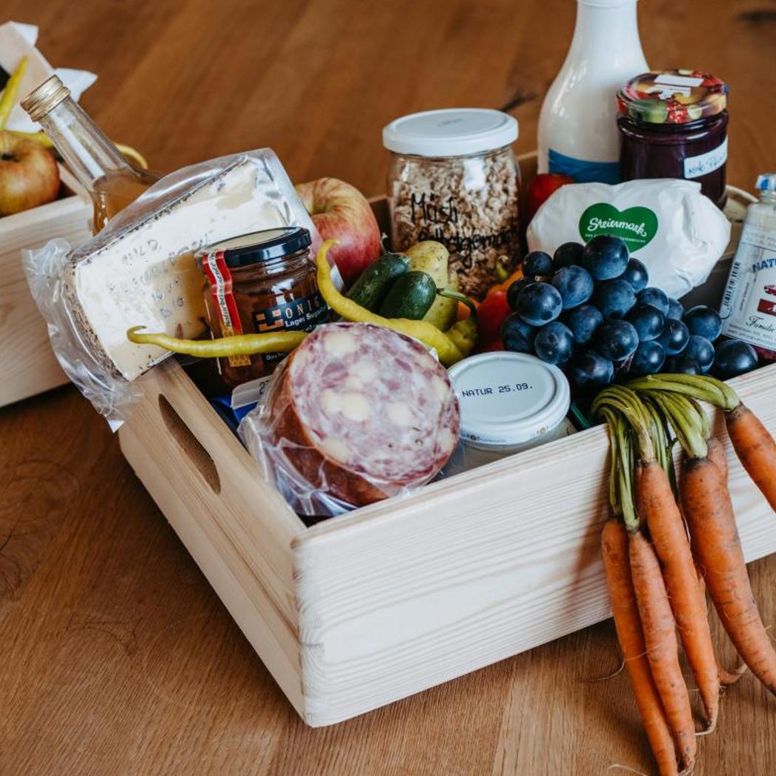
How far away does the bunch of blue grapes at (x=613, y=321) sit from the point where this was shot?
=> 105.8 cm
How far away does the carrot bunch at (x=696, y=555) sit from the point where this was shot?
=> 102.9 cm
